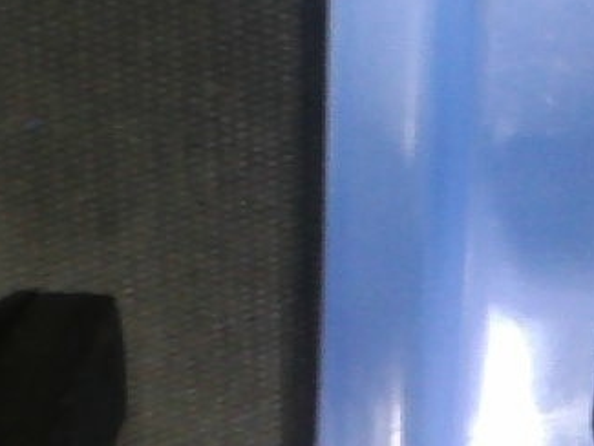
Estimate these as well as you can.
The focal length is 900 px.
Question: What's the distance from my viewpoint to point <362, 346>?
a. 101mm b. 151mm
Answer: b

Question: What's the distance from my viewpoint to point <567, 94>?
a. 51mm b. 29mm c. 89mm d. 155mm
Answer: d

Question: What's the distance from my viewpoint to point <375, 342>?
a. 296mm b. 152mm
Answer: b

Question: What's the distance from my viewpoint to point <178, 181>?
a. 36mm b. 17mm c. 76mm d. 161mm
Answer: d

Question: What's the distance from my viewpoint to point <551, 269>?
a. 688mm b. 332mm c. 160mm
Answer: c

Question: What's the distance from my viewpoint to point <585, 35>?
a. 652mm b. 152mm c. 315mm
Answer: b

